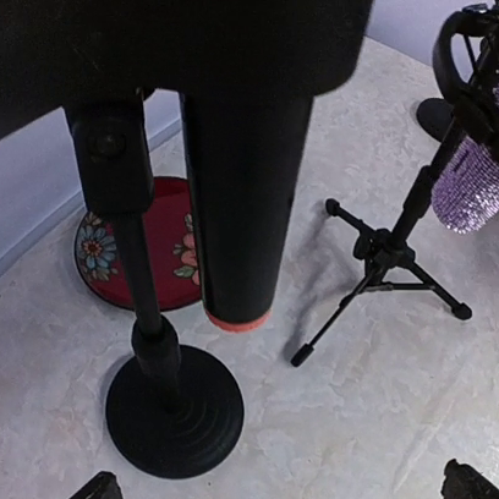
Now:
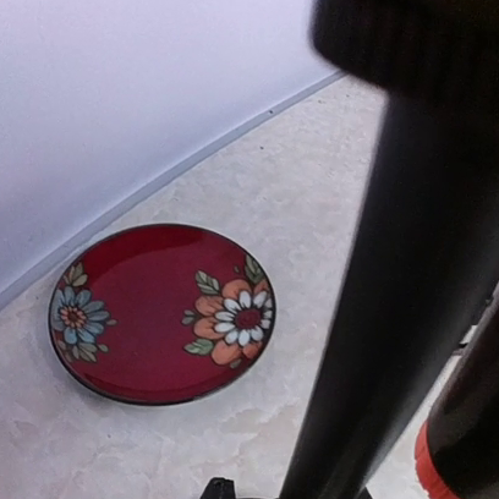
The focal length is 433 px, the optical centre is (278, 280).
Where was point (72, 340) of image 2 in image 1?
[92, 265]
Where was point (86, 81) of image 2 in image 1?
hidden
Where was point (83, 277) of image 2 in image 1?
[98, 219]
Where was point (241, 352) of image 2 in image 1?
hidden
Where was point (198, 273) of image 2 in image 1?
[187, 215]
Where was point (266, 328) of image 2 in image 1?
hidden
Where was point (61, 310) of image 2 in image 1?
[84, 243]
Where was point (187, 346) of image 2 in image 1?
[175, 271]
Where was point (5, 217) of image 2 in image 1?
[39, 172]
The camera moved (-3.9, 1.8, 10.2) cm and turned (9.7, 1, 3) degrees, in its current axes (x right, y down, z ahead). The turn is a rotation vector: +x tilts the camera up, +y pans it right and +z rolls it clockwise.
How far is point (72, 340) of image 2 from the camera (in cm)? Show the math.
In image 1: (92, 265)
Lens distortion: too large to triangulate
Depth ≈ 26.4 cm
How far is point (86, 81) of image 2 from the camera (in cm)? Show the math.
In image 1: hidden, so can't triangulate
Depth ≈ 29.4 cm
